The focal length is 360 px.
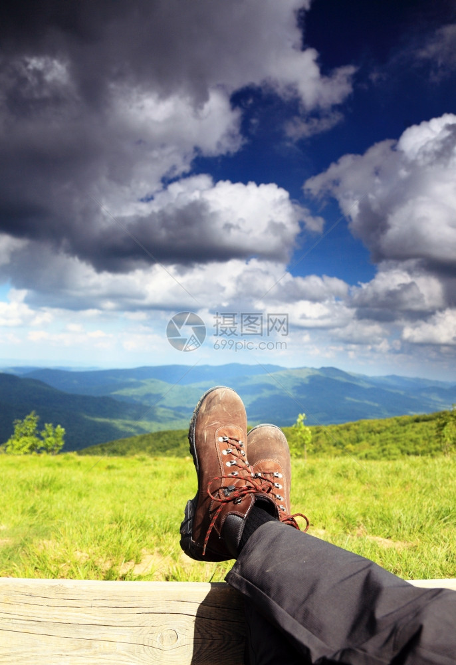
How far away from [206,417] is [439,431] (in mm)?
15417

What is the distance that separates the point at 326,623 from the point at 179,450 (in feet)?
117

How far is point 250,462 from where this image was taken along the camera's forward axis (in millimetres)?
2574

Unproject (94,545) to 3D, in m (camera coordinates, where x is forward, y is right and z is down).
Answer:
(2.28, -0.84, 1.33)

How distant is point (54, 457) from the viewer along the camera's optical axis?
11.0 meters

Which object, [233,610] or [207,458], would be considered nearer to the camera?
[233,610]

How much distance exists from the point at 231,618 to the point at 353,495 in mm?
2964

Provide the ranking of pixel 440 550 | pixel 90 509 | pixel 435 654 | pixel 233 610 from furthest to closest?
pixel 90 509 → pixel 440 550 → pixel 233 610 → pixel 435 654

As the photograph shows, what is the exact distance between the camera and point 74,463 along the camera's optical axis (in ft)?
29.9

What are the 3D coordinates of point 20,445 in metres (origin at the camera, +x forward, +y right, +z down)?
(34.44, -19.57, 10.65)

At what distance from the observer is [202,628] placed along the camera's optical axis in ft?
3.27

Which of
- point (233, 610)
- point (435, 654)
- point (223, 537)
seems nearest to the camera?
point (435, 654)

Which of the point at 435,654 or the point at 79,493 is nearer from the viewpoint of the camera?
the point at 435,654

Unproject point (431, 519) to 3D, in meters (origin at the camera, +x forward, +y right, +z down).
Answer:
(2.68, 1.49, 1.37)

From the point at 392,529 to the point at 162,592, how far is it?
7.28 feet

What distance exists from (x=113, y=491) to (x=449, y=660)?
4.60m

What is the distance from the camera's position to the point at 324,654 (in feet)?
2.43

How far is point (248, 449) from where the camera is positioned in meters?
2.64

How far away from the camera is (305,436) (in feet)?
61.4

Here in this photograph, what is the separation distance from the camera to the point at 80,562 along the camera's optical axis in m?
2.10

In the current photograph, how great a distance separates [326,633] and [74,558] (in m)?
1.86

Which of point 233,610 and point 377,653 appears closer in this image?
point 377,653

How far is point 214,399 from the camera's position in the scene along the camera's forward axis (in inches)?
102
